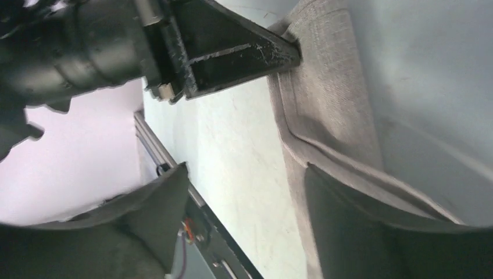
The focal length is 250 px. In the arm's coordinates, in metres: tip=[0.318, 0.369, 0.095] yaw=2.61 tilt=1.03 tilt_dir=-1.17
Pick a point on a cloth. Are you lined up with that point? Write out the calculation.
Cloth: at (319, 93)
Spot straight below the gripper: (299, 149)
Error right in the image ≈ 0.004 m
Error up in the image ≈ 0.038 m
Image right, in the arm's axes = (cos(yaw), sin(yaw)) = (cos(2.61), sin(2.61)) = (-0.862, 0.507)
Image up, in the arm's axes = (-sin(yaw), cos(yaw)) = (-0.507, -0.862)
Move = error right · image right + error up · image up = 0.004 · (-0.862, 0.507) + 0.038 · (-0.507, -0.862) = (-0.023, -0.031) m
Goal = tip + move = (0.318, 0.369) + (-0.023, -0.031) = (0.295, 0.338) m
Distance to move = √((-0.023)² + (-0.031)²) = 0.039 m
Lined up (within 0.02 m)? 0.039 ≥ 0.02, so no
